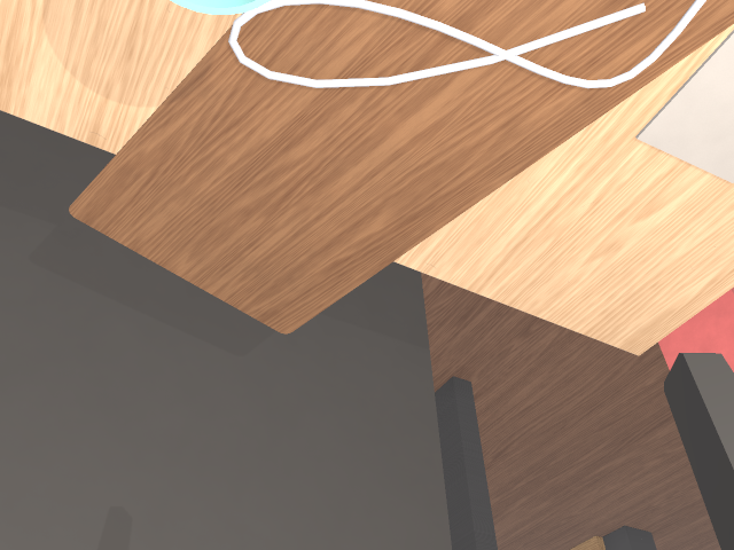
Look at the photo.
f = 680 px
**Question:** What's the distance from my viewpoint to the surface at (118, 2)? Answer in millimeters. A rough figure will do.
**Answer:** around 373 mm

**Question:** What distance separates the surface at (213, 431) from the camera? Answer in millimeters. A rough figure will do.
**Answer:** around 731 mm

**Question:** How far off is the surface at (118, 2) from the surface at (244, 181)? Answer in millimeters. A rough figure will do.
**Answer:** around 135 mm

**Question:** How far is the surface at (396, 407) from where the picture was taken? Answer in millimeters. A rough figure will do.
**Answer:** around 886 mm

